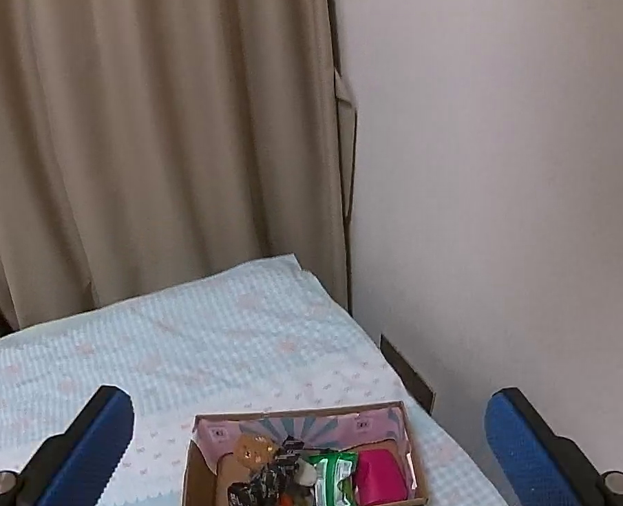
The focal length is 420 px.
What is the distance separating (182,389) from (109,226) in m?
0.475

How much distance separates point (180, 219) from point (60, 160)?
33.5 cm

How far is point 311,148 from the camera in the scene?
3.444ft

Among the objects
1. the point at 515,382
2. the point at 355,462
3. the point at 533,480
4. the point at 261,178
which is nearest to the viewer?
the point at 533,480

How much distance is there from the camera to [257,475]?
1.552ft

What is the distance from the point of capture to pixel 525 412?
8.9 cm

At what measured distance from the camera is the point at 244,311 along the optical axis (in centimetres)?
89.3

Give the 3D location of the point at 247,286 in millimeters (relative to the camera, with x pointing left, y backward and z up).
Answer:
(144, -947, -76)

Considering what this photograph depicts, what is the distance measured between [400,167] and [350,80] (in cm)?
24.8

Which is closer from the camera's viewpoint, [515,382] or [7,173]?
[515,382]

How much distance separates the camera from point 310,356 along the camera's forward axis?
30.81 inches

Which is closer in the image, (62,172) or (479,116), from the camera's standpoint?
(479,116)

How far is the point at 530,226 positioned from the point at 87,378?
841 mm

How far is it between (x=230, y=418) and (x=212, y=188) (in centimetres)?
60.9

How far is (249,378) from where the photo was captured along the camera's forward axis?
74.7 centimetres

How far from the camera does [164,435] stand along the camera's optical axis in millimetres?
638

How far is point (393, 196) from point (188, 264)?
549 millimetres

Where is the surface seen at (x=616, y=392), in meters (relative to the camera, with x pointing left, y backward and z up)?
(-0.396, -0.420, -0.175)

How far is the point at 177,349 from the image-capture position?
81.0 centimetres

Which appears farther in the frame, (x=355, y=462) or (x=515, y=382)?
(x=515, y=382)

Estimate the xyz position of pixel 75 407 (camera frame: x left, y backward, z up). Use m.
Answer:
(0.453, -0.682, -0.294)

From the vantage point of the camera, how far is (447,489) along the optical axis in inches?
20.10

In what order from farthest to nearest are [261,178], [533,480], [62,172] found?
[261,178], [62,172], [533,480]
